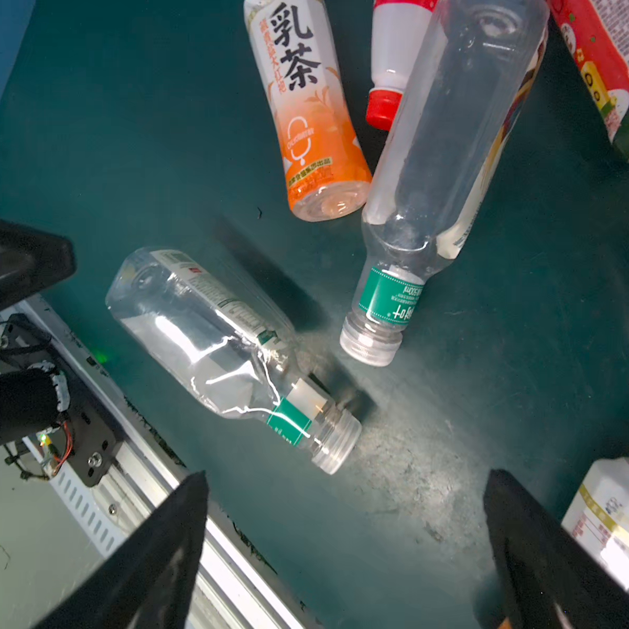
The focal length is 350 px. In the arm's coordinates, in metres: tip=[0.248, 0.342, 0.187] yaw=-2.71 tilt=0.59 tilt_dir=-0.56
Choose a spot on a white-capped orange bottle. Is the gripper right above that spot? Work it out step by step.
White-capped orange bottle: pixel (328, 175)
Where the gripper would land: (418, 368)
Offset right in the picture ≈ -0.047 m
Offset up in the picture ≈ 0.120 m
Picture right, in the arm's axes = (cos(yaw), sin(yaw)) = (cos(-2.71), sin(-2.71)) = (-0.908, -0.418)
Picture up, in the arm's axes = (-sin(yaw), cos(yaw)) = (0.418, -0.908)
Move = offset right * picture right + offset up * picture up = -0.047 * (-0.908, -0.418) + 0.120 * (0.418, -0.908) = (0.093, -0.089) m
New position = tip + move = (0.248, 0.342) + (0.093, -0.089) = (0.341, 0.253) m
Length of the move = sqrt(0.093^2 + (-0.089)^2) = 0.129 m
Lined up (within 0.02 m)? 0.129 >= 0.02, so no
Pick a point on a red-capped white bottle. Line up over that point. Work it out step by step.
Red-capped white bottle: pixel (395, 44)
Where the gripper would land: (418, 368)
Offset right in the picture ≈ -0.008 m
Offset up in the picture ≈ 0.198 m
Picture right, in the arm's axes = (cos(yaw), sin(yaw)) = (cos(-2.71), sin(-2.71)) = (-0.908, -0.418)
Picture up, in the arm's axes = (-sin(yaw), cos(yaw)) = (0.418, -0.908)
Move = offset right * picture right + offset up * picture up = -0.008 * (-0.908, -0.418) + 0.198 * (0.418, -0.908) = (0.090, -0.176) m
New position = tip + move = (0.248, 0.342) + (0.090, -0.176) = (0.338, 0.166) m
Length of the move = sqrt(0.090^2 + (-0.176)^2) = 0.198 m
Lined up before moving (within 0.02 m)? 0.198 >= 0.02, so no
